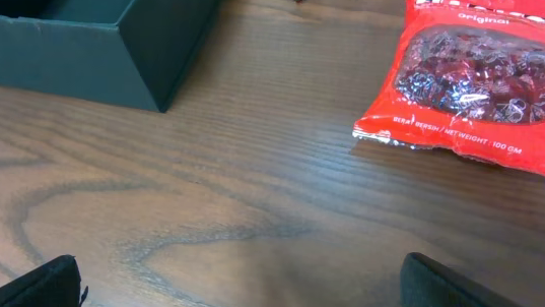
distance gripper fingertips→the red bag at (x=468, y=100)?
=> 17.0 centimetres.
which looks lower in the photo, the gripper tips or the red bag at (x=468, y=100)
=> The gripper tips.
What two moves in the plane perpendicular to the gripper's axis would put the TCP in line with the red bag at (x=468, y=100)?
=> Right: 12.9 centimetres / up: 2.6 centimetres.
